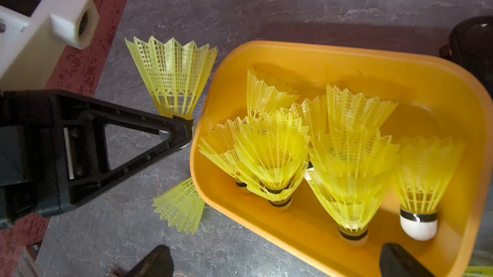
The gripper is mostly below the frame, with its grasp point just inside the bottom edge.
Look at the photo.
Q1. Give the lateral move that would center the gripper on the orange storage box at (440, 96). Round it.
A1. About 13 cm right, I think.

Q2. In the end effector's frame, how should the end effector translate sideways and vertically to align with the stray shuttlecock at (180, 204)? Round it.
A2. It's 11 cm left and 11 cm down.

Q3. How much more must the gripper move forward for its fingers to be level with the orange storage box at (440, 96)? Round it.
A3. Approximately 11 cm.

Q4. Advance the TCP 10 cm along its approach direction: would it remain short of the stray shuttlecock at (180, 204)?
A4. yes

